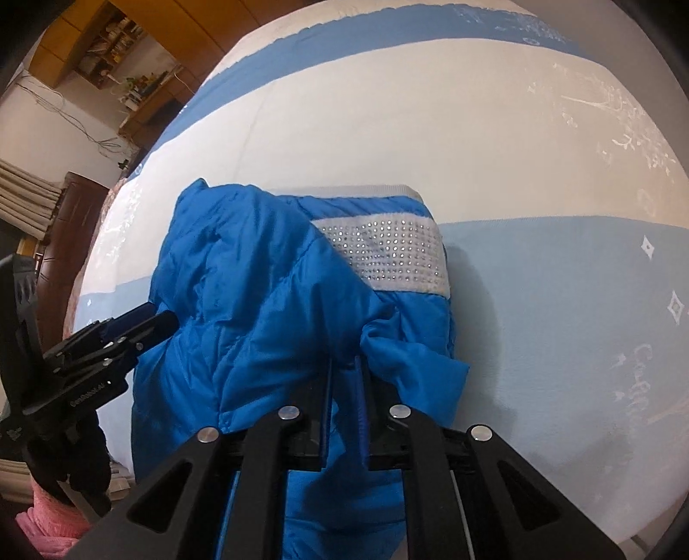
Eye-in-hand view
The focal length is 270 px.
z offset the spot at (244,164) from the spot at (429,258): 168 millimeters
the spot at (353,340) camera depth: 118 millimeters
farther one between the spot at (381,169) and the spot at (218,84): the spot at (218,84)
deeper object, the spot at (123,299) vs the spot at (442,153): the spot at (123,299)
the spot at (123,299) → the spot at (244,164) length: 322 millimeters
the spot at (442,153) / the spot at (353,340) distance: 184 millimeters
